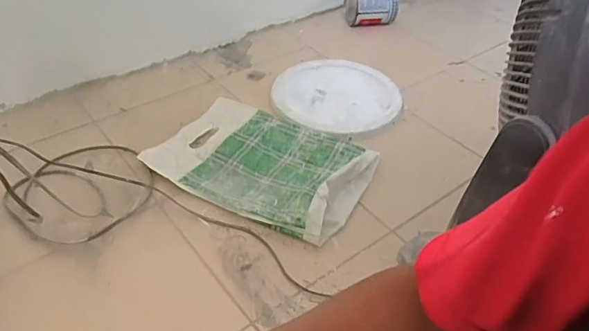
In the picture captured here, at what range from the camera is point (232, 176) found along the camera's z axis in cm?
96.5

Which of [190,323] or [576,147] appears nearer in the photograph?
[576,147]

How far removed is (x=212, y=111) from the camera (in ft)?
3.587

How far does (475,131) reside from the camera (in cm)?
111.1

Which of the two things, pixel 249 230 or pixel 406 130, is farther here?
pixel 406 130

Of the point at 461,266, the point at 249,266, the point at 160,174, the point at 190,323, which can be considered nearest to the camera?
the point at 461,266

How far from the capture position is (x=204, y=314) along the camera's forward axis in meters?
0.730

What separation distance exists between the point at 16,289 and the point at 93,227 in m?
0.148

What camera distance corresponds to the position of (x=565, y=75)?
0.498 m

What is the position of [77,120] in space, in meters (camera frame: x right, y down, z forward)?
(-0.504, -0.106, 1.143)

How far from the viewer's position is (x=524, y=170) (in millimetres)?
547

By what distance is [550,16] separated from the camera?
51.1 centimetres

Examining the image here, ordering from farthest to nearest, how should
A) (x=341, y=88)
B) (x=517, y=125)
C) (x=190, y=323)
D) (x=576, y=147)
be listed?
(x=341, y=88) > (x=190, y=323) > (x=517, y=125) > (x=576, y=147)

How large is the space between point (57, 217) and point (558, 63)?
2.550ft

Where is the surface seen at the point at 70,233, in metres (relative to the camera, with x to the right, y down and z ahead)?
(-0.377, 0.114, 0.826)

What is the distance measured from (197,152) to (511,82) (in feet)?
2.092

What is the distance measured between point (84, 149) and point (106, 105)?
18.0 cm

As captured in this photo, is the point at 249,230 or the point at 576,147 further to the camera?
the point at 249,230

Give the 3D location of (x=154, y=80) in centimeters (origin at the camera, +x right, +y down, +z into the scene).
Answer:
(-34.5, -21.0, 121.6)

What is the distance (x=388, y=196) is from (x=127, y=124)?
0.592m

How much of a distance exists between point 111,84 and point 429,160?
0.776 m

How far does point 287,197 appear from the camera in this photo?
2.946 feet

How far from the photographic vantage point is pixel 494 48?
140.4cm
